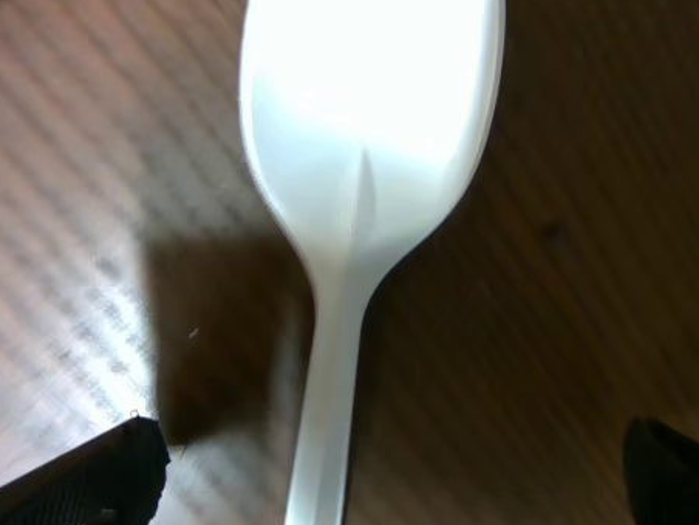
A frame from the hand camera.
the spot at pixel x=195, y=470/the spot at pixel x=681, y=39 farther from lens	spot at pixel x=195, y=470
estimated depth of the spot at pixel x=671, y=259 (cm)	9.0
sensor-to-spot at pixel x=600, y=39 distance (cm)	8.1
the spot at pixel x=274, y=349 camera depth (cm)	9.6
lens-to-spot at pixel x=126, y=73 distance (cm)	8.4
